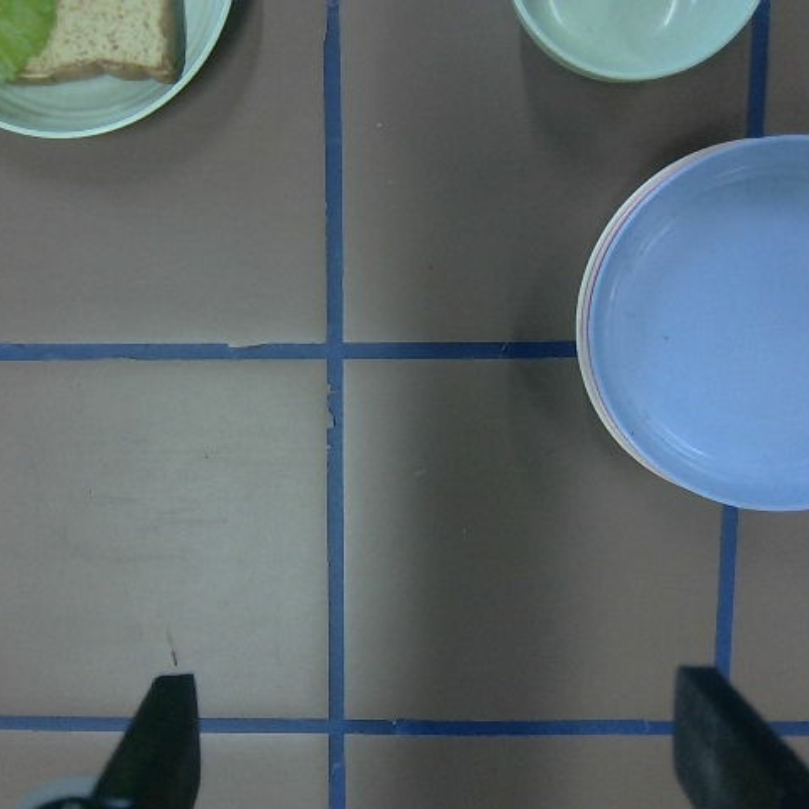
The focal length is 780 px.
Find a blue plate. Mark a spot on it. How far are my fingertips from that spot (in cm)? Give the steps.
Where the fingertips would meet: at (430, 687), depth ≈ 16.0 cm
Blue plate: at (745, 349), depth ≈ 45.7 cm
Forward = object depth − fingertip depth = 45.7 − 16.0 = 29.7 cm
Right of the fingertips ≈ 20.7 cm
Down from the fingertips ≈ -9.0 cm
Straight-line distance = √(forward² + right² + down²) = √(29.7² + 20.7² + (-9.0)²) = 37.3 cm
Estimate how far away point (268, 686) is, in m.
0.499
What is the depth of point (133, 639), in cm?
49.9
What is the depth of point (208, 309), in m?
0.471
